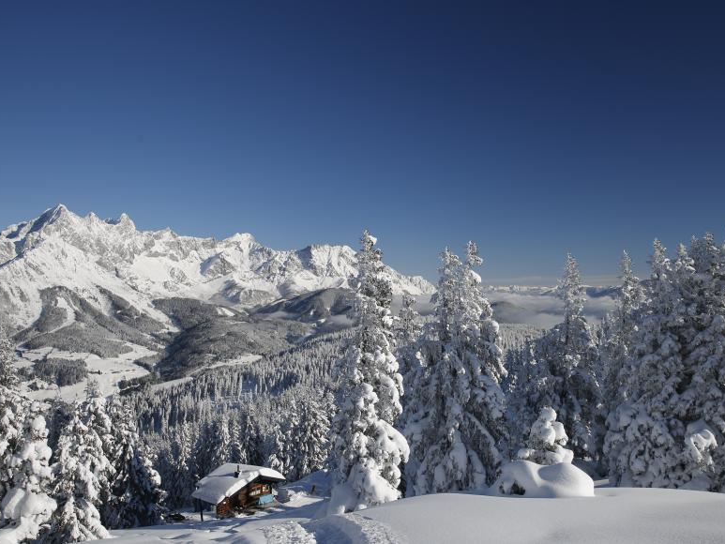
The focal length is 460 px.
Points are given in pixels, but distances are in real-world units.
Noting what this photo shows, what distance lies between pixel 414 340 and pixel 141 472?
29.4m

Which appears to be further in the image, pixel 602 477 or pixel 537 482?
pixel 602 477

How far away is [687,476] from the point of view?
18594 millimetres

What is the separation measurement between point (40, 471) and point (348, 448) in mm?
14259

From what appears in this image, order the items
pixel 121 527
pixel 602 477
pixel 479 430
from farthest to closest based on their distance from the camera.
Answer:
pixel 121 527 > pixel 602 477 > pixel 479 430

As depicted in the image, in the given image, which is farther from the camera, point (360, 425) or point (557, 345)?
point (557, 345)

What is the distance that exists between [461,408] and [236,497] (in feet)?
115

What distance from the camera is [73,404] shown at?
30.0 meters

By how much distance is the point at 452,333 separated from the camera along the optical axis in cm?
2301

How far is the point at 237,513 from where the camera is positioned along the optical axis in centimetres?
4715

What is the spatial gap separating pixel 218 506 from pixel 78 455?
70.4ft

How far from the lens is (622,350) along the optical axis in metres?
26.4

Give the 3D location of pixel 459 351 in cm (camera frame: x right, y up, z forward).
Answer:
(492, -401, 2265)

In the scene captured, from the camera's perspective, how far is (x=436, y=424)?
22978 mm

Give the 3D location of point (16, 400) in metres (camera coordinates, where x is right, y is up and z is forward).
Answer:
(-16.03, -5.98, 22.47)

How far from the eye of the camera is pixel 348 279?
22.4 m

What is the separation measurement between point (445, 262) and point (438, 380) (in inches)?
237

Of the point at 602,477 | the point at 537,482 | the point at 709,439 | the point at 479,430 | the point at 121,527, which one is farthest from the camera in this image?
the point at 121,527

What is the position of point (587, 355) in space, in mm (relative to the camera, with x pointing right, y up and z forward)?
(12852, -4745, 25056)

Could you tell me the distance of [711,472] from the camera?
59.4ft

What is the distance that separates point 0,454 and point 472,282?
23165 mm

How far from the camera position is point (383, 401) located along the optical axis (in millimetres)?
20744

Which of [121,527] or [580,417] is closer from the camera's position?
[580,417]
